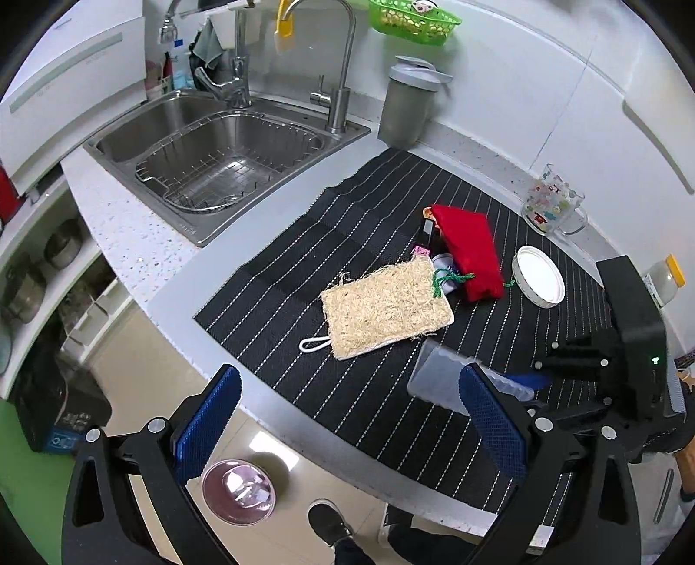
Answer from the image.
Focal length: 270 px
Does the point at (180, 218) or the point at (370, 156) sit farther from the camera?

the point at (370, 156)

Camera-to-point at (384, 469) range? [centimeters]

17.9 cm

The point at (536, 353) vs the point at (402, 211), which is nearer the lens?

the point at (536, 353)

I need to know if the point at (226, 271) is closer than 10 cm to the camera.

no

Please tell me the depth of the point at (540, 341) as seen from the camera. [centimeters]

26.3 cm

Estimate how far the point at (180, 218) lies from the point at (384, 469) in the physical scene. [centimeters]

34.8 cm

